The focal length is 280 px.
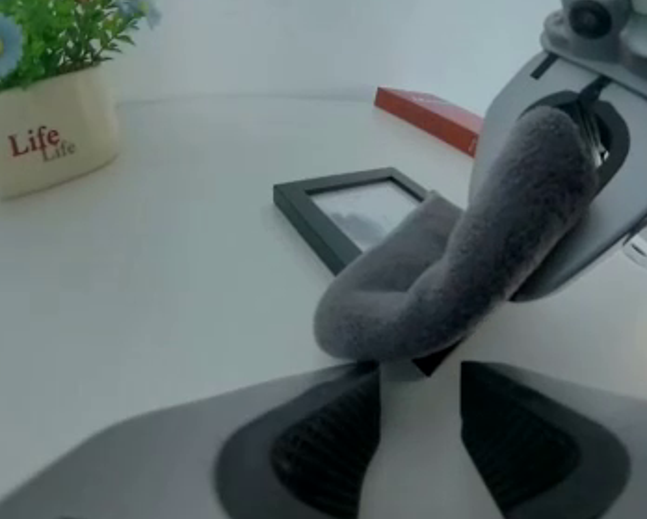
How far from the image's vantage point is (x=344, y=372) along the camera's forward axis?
11.0cm

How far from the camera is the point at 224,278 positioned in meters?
0.149

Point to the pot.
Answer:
[51,142]

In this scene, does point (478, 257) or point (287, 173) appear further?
point (287, 173)

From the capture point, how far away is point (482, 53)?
0.518 meters

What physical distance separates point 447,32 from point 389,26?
0.531 ft

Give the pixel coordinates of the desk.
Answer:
[103,315]

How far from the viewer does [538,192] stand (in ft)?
0.180

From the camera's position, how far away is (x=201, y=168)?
0.228 meters

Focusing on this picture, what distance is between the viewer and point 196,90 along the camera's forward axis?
36.9 cm

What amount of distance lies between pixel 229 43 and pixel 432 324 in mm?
448

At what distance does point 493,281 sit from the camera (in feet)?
0.218

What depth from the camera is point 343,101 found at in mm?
462

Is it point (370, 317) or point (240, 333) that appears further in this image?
point (240, 333)

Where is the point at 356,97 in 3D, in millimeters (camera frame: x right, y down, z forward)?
(47, -304, 481)

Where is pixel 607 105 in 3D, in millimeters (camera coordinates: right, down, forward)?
(109, -62, 63)

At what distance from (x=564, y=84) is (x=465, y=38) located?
0.622 meters

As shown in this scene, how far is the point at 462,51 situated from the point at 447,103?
18.4cm

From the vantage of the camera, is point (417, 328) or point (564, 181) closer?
point (564, 181)
